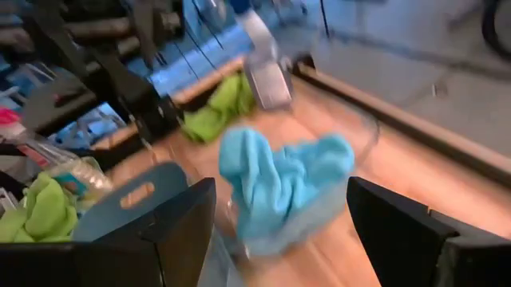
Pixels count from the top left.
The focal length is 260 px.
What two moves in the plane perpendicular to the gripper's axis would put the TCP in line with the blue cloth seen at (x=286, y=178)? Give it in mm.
25 millimetres to the right / 118 millimetres down
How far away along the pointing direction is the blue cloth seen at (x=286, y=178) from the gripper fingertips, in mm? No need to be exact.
226 millimetres
